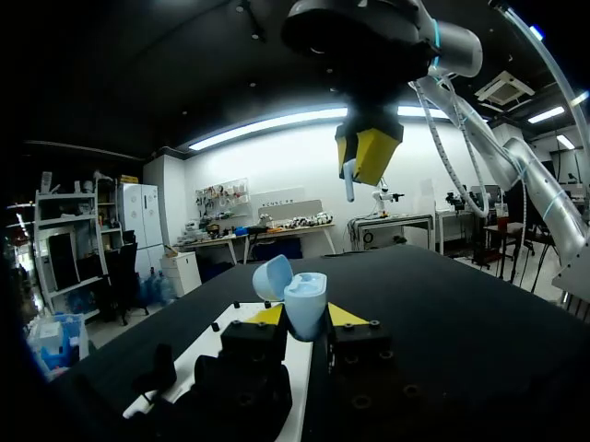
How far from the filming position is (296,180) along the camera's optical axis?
3.09 meters

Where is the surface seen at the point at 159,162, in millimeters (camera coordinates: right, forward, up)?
(-2883, 2750, 1338)

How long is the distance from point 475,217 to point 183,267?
4600 mm

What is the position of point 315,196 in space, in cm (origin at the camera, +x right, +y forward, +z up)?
(11.2, 305.2, 55.9)

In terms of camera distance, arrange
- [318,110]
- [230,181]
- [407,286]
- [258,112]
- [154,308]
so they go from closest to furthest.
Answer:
[407,286]
[154,308]
[318,110]
[258,112]
[230,181]

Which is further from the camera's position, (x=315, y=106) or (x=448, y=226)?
(x=448, y=226)

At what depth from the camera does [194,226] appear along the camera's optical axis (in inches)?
123.52

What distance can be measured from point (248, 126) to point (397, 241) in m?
2.94

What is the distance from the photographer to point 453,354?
12.8 centimetres

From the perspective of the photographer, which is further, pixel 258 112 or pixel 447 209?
pixel 258 112

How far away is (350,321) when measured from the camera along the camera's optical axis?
0.08 meters

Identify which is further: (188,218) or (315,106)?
(188,218)

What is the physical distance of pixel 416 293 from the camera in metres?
0.29

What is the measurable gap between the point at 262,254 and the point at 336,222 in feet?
4.09

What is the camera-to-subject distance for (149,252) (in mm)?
2411

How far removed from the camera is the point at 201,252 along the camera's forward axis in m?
3.20

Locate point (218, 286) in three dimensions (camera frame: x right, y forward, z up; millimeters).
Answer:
(-239, 465, -147)

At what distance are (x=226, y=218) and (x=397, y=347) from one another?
3.48 metres

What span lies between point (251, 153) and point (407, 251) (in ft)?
10.74

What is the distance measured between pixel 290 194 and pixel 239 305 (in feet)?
9.46

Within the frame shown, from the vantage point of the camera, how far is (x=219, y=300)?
37.1 centimetres

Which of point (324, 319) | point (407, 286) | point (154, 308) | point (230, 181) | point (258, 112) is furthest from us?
point (230, 181)

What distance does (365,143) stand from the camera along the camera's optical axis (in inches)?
4.51
